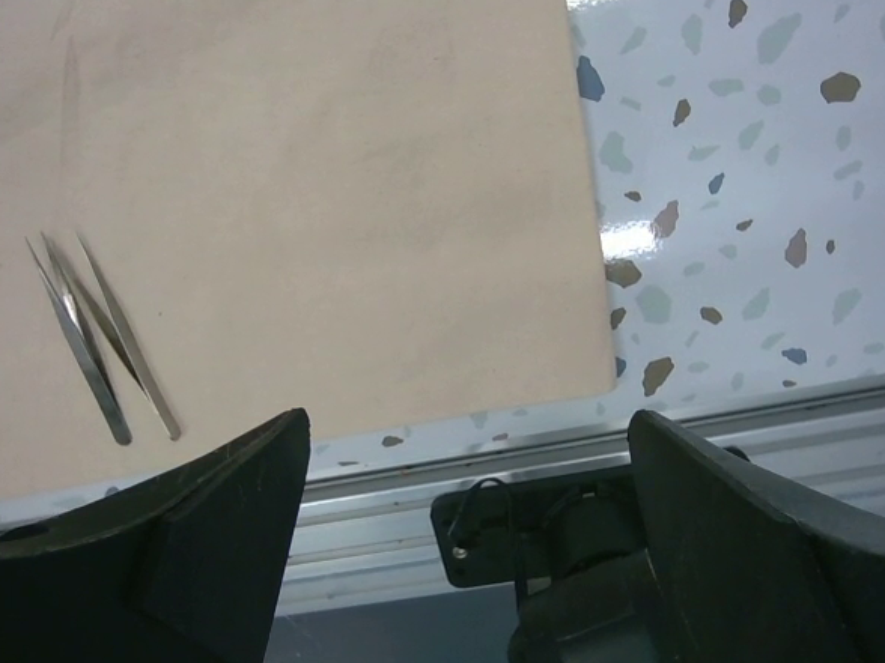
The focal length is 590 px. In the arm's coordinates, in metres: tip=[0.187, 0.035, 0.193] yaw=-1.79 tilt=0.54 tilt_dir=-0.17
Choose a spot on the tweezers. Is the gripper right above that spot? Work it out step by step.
Tweezers: pixel (65, 295)
Going straight down, the gripper lands at: (480, 275)
Error right in the picture ≈ -0.233 m
Error up in the picture ≈ -0.011 m
Picture right, in the arm's axes = (cos(yaw), sin(yaw)) = (cos(-1.79), sin(-1.79)) = (-0.217, -0.976)
Picture up, in the arm's axes = (-sin(yaw), cos(yaw)) = (0.976, -0.217)
Move = error right · picture right + error up · picture up = -0.233 · (-0.217, -0.976) + (-0.011) · (0.976, -0.217) = (0.040, 0.230) m
Target = tip + move = (0.187, 0.035) + (0.040, 0.230) = (0.227, 0.265) m
Length of the move = √(0.040² + 0.230²) = 0.233 m
Lined up (within 0.02 m)? 0.233 ≥ 0.02, so no
